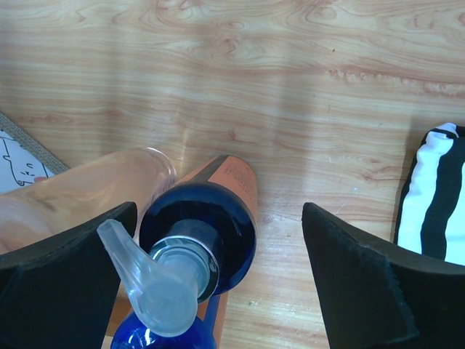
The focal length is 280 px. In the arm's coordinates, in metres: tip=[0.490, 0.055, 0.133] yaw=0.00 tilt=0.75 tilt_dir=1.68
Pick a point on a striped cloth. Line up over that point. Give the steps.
Striped cloth: pixel (430, 228)
Where the gripper would land: (218, 209)
Error right in the image ≈ 0.166 m
Error up in the image ≈ -0.037 m
Image right, in the arm's axes = (cos(yaw), sin(yaw)) = (cos(0.00), sin(0.00)) = (1.000, 0.000)
Image up, in the arm's axes = (-sin(yaw), cos(yaw)) = (0.000, 1.000)
Move = error right * image right + error up * image up = 0.166 * (1.000, 0.000) + (-0.037) * (0.000, 1.000) = (0.166, -0.037) m
Goal = tip + move = (0.490, 0.055) + (0.166, -0.037) = (0.656, 0.018) m
Distance to move = sqrt(0.166^2 + (-0.037)^2) = 0.170 m
Already lined up (within 0.02 m)? 0.170 >= 0.02, so no
